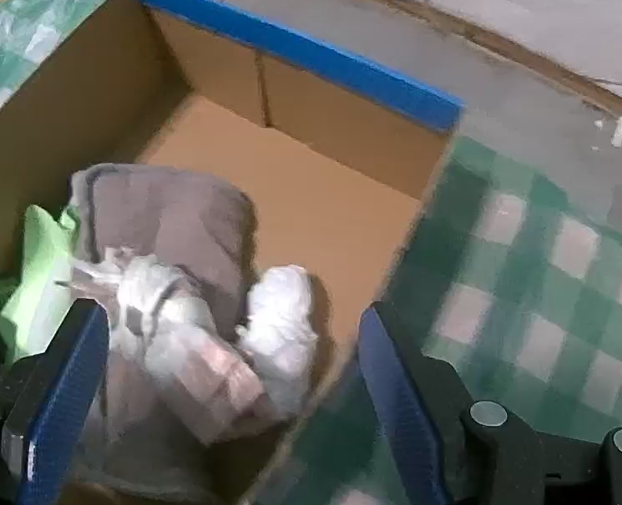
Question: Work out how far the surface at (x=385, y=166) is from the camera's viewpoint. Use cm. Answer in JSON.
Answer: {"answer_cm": 32.7}

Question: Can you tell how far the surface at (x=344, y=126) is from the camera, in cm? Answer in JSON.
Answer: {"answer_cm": 31.0}

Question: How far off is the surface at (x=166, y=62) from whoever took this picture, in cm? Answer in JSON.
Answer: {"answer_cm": 35.6}

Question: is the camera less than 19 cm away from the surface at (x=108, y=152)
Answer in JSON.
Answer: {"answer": false}

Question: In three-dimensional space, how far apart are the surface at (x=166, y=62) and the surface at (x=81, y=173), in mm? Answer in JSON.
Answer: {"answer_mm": 123}

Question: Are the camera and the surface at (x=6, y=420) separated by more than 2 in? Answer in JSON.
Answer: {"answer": true}

